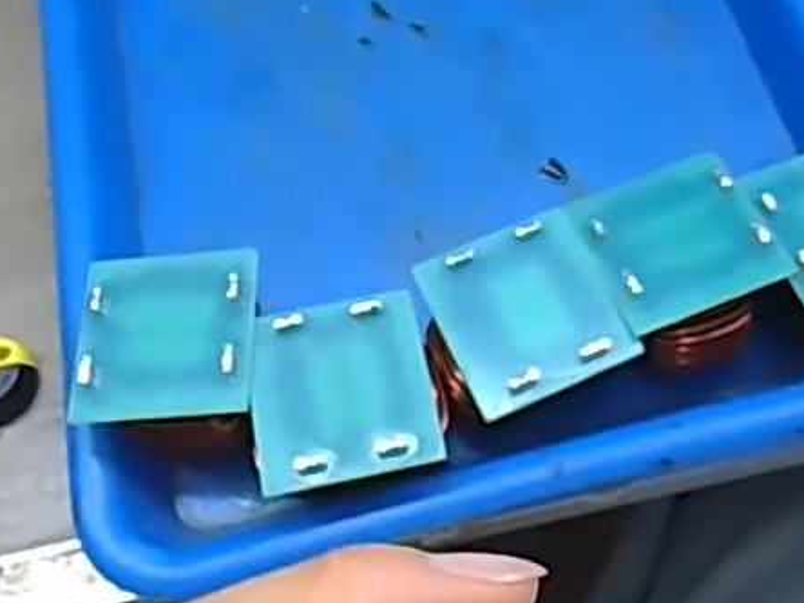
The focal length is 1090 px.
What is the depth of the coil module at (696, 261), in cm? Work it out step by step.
Opposite edges: (632, 180), (723, 357)
Real size ≈ 5.6 cm
Apparent size = √((723 − 632)² + (357 − 180)²) = 199 px
Depth = focal length × real size / apparent size = 1090 × 5.6 / 199 = 30.7 cm
